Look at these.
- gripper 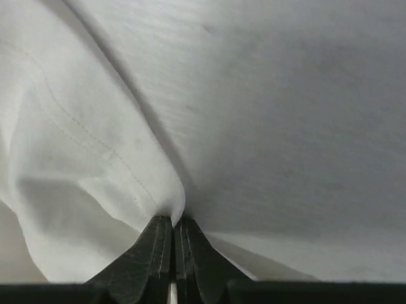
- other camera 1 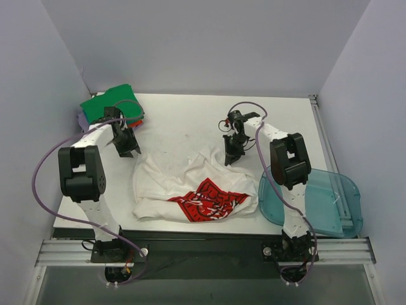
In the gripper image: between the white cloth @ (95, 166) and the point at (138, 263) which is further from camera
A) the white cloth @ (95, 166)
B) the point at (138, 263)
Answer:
A
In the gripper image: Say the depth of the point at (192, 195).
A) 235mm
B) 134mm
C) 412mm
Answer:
B
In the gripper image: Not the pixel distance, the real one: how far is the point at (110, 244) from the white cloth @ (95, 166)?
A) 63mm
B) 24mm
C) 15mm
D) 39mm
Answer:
D
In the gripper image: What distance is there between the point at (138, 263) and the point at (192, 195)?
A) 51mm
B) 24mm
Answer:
A
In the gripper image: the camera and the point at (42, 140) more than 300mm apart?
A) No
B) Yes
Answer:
A
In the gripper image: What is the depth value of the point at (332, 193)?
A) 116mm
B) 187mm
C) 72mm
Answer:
A
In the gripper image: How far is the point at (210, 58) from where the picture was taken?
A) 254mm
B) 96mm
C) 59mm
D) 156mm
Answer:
B
